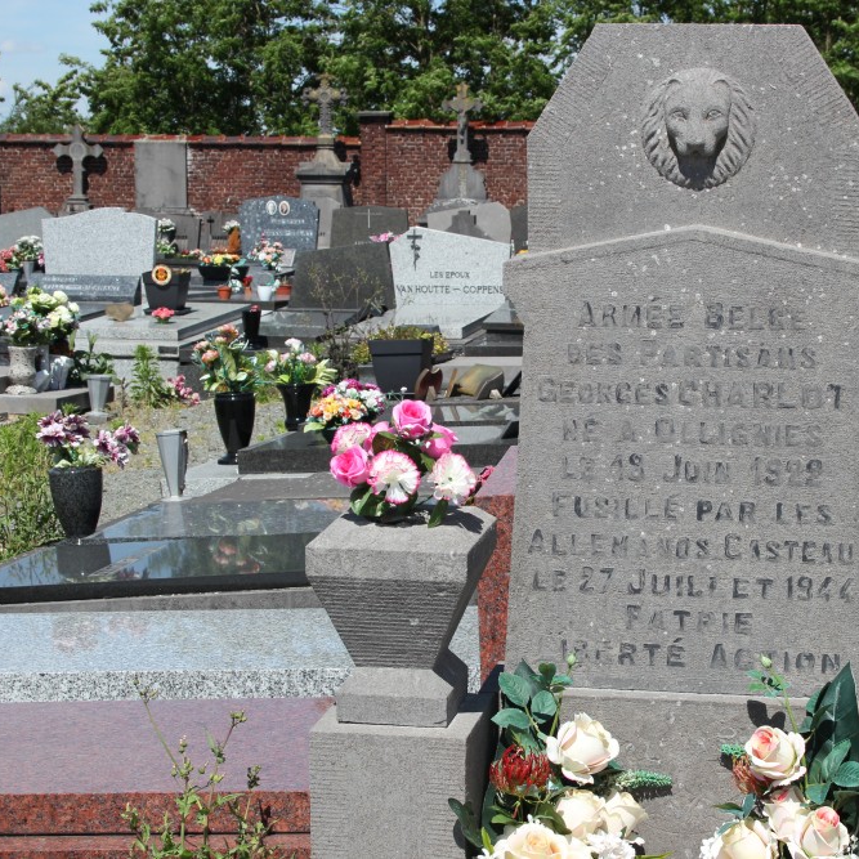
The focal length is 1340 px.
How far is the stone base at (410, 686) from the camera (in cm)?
338.1
